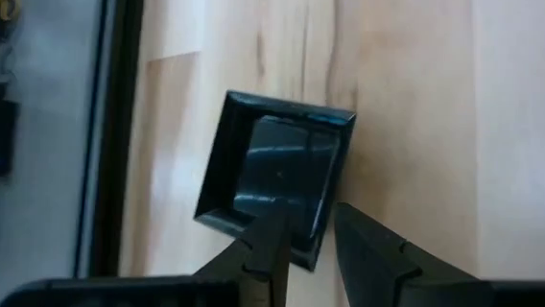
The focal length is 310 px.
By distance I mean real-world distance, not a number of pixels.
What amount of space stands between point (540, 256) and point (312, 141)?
87 mm

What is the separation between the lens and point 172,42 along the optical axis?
7.38 inches

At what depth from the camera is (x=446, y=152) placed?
11.1cm

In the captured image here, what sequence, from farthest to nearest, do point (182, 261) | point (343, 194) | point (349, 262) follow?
1. point (182, 261)
2. point (343, 194)
3. point (349, 262)

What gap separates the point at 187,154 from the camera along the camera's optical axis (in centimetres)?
17.1

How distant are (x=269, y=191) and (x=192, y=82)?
81mm

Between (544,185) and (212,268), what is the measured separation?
10.7cm

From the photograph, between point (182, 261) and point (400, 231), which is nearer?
point (400, 231)

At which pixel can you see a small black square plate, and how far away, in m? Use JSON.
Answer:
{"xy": [275, 177], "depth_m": 0.136}

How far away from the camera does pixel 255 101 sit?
13.6 centimetres

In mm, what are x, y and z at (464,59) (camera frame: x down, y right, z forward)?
(-35, 72, 112)

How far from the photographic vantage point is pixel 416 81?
11.9 cm

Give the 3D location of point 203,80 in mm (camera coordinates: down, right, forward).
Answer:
(-40, -37, 172)

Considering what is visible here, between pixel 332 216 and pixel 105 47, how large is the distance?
0.555 ft

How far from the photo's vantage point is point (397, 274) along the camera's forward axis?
0.193ft

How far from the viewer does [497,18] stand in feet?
0.357

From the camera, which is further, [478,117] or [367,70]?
[367,70]

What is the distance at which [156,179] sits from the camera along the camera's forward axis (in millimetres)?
180
